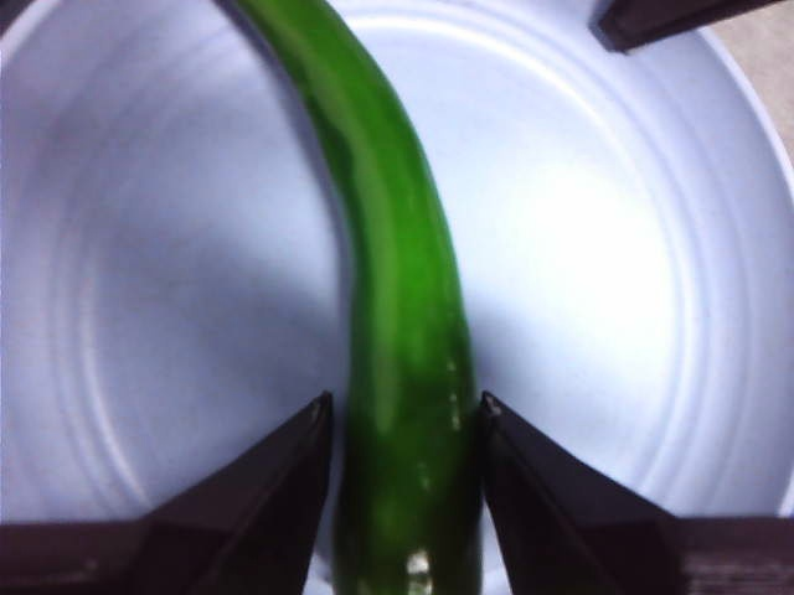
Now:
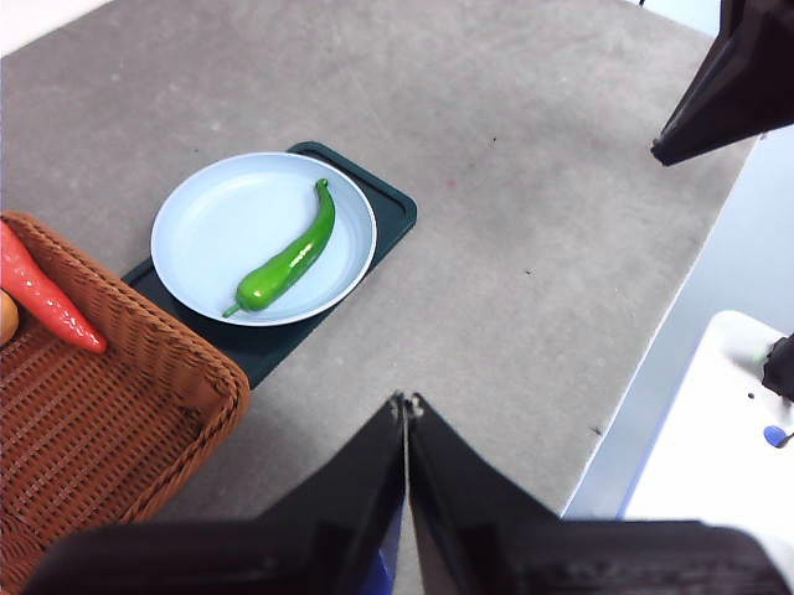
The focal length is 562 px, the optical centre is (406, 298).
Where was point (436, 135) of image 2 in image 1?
out of view
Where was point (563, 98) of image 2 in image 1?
out of view
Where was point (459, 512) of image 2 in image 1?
on the gripper
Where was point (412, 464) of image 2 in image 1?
on the gripper
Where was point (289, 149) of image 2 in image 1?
out of view
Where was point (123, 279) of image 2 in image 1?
out of view
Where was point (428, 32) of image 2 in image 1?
out of view
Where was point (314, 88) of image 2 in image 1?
out of view
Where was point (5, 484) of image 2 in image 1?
out of view
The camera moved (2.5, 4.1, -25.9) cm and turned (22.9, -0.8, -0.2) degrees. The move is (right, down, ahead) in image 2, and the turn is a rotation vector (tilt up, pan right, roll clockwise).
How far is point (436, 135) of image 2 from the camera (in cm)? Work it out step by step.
Match in image 1: out of view, so can't triangulate
Depth by eye ≈ 64.0 cm
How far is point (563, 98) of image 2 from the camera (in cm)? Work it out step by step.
Match in image 1: out of view, so can't triangulate
Depth by eye ≈ 69.0 cm
